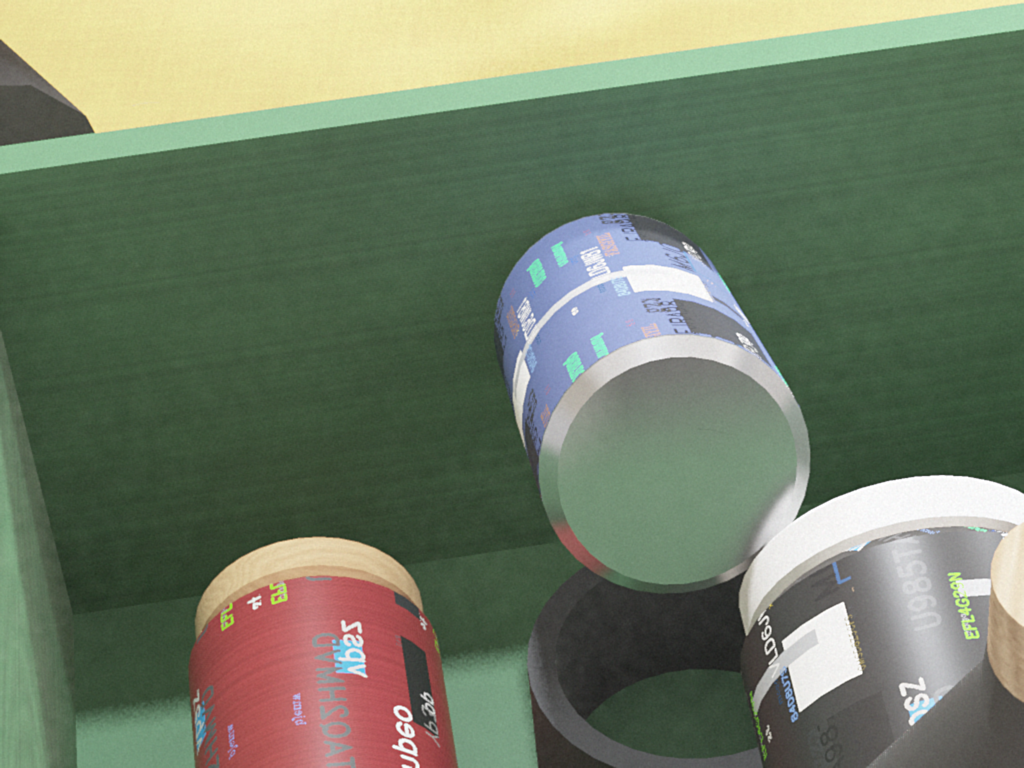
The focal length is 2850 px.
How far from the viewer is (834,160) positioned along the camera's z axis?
2.606 ft

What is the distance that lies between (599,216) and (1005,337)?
143mm

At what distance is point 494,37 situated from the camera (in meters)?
1.088

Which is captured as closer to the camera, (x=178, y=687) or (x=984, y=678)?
(x=984, y=678)

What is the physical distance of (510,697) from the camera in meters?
0.830

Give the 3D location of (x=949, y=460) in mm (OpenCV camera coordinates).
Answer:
(134, 23, 877)

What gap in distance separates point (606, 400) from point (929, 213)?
17.5 centimetres

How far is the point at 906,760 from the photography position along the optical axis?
0.461m

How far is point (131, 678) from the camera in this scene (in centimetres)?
84.7

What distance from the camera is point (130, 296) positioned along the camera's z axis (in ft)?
2.599

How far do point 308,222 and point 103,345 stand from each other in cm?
7.0

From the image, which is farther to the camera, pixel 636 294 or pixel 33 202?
pixel 33 202

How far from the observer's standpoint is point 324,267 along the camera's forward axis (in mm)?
795

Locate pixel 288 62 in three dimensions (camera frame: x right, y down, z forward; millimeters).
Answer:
(-85, -122, 1086)

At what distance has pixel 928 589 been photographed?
2.138ft

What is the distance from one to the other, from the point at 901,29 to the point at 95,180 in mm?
222

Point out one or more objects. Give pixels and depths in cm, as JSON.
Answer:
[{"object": "jar", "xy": [317, 664], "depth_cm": 75.0}]

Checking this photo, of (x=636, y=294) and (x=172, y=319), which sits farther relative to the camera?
(x=172, y=319)
